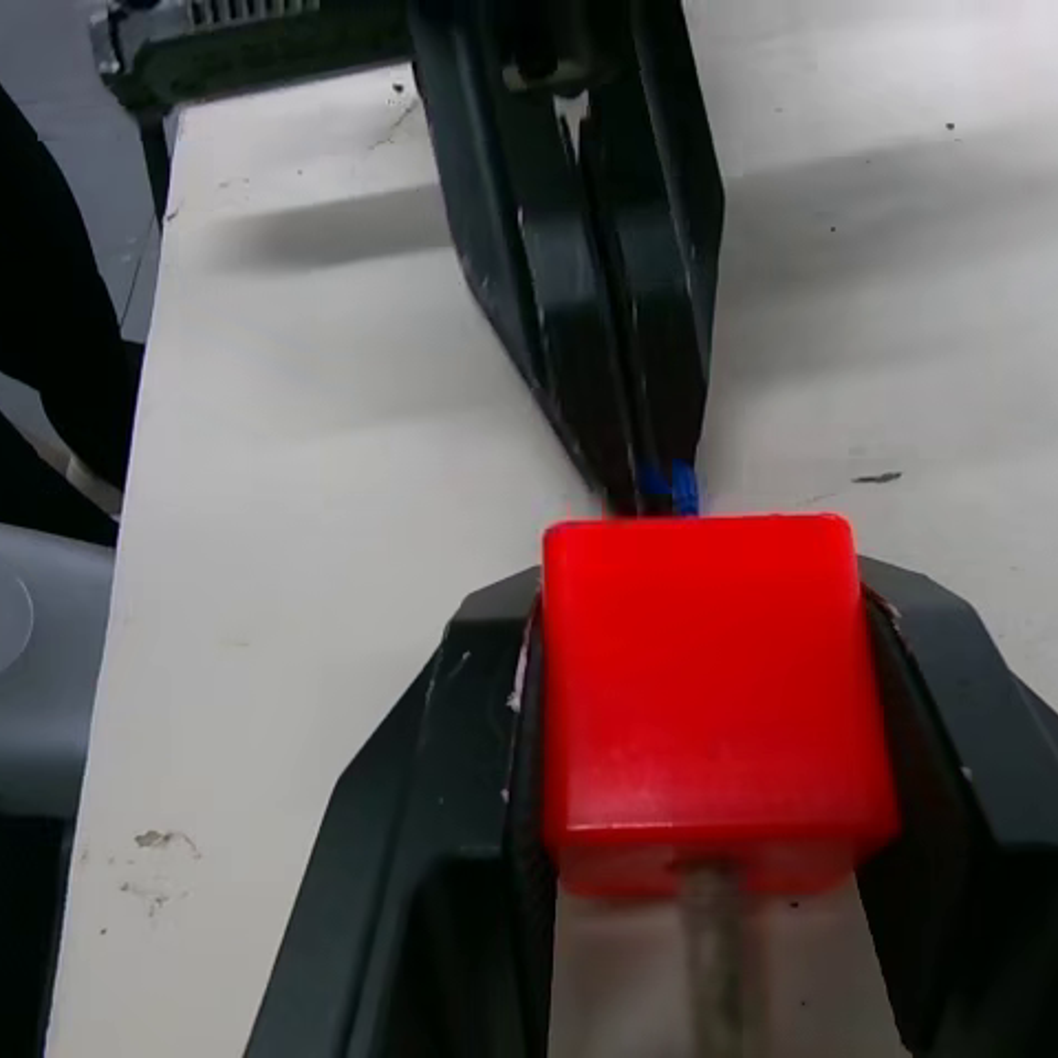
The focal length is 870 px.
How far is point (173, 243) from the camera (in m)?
0.150
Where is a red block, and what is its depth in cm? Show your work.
Pixel: (699, 695)
Edge pixels: (713, 519), (722, 858)
Size in the image = sqrt((722 - 713)^2 + (858 - 519)^2) = 339 px
True size: about 3.0 cm
Depth = focal length * true size / size in the image = 870 * 3.0 / 339 = 7.7 cm
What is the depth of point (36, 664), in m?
0.259
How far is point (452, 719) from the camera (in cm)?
6.6
